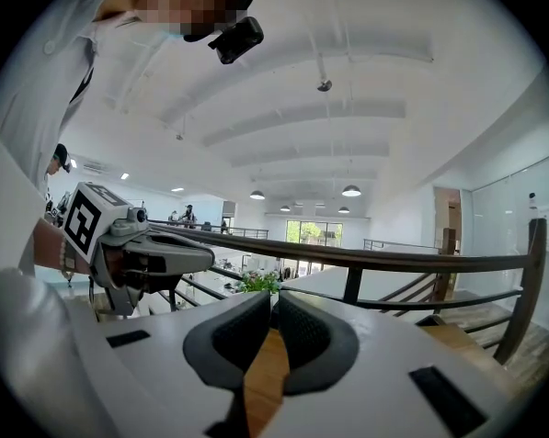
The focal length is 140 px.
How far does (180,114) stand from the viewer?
275.1 centimetres

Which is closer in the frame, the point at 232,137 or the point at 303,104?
the point at 303,104

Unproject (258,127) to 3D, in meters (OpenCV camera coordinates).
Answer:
(-0.459, -2.746, 3.655)

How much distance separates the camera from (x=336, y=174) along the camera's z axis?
5286mm

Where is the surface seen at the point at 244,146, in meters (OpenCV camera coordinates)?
(-1.094, -2.638, 4.598)

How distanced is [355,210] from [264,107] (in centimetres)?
573.5

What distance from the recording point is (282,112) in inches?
124.06

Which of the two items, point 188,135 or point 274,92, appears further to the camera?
point 188,135

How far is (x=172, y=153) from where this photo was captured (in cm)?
413.9

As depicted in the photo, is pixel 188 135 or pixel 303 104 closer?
pixel 303 104

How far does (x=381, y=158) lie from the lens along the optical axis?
12.799 feet

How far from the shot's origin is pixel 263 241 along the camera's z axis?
2.545ft

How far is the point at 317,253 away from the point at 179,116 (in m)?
4.643

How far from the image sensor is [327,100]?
248.1 cm

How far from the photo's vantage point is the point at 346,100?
2.426 m

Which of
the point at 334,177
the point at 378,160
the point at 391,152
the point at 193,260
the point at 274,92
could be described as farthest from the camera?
the point at 334,177

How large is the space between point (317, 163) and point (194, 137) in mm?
4582

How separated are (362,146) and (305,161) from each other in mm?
2078

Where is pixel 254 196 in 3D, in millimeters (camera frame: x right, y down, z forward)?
(-820, -935, 5509)

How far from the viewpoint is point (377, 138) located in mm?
3226

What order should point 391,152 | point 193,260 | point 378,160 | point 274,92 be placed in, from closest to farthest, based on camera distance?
point 193,260 < point 274,92 < point 391,152 < point 378,160

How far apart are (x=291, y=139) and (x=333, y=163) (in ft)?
6.183

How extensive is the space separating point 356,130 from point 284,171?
319.3 cm
